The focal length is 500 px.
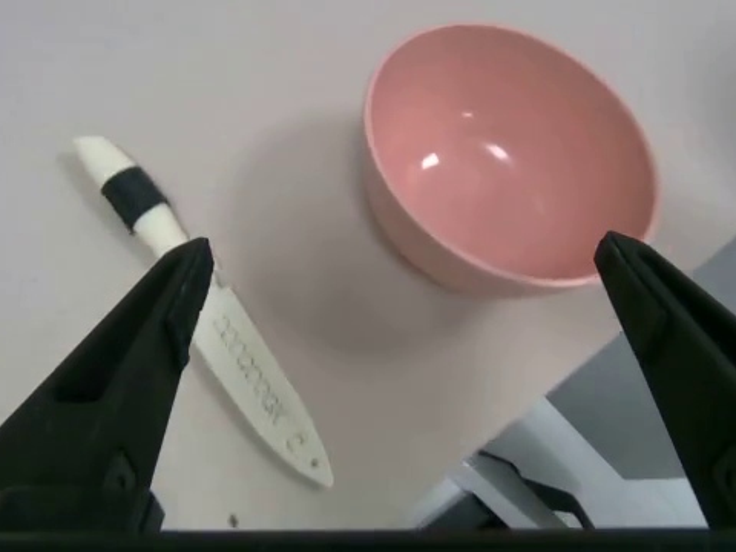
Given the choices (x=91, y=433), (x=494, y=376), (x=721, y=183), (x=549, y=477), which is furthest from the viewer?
(x=549, y=477)

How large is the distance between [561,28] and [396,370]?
334 mm

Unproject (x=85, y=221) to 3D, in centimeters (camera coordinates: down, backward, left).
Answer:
(-2.7, -25.3, 14.2)

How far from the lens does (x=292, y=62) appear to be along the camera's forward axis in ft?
1.083

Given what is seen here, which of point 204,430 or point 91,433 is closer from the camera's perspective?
point 91,433

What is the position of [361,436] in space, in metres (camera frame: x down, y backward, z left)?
(0.077, -0.240, 0.003)

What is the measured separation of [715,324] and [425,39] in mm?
220

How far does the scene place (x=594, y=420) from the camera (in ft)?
3.058

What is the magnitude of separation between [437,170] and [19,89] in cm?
23.8

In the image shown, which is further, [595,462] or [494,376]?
[595,462]

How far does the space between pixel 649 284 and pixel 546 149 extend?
203 millimetres

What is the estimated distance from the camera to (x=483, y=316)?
0.929 feet

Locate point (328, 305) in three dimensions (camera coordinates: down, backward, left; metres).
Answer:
(0.016, -0.264, 0.020)

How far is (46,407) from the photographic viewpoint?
77mm

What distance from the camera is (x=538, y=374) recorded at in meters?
0.276

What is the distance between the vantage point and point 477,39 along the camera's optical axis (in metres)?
0.272

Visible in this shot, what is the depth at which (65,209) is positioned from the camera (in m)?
0.254

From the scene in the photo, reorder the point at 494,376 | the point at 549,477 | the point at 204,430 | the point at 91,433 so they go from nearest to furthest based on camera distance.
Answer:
the point at 91,433 → the point at 204,430 → the point at 494,376 → the point at 549,477

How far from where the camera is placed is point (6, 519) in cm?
6.1

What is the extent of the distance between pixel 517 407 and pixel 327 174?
0.556ft

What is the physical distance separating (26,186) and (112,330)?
21.1cm

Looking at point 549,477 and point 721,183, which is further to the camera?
point 549,477

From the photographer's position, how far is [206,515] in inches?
8.32
